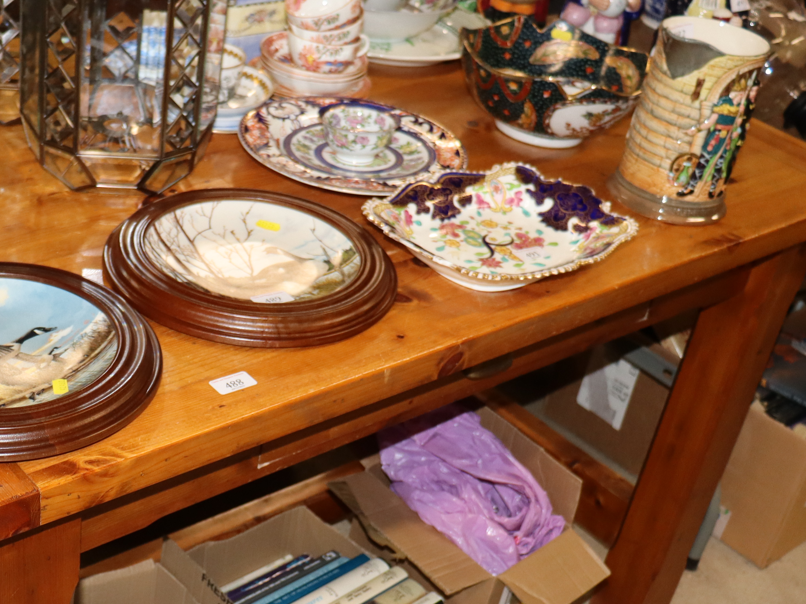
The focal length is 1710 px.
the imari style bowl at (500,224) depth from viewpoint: 171 centimetres
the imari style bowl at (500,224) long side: 27 centimetres
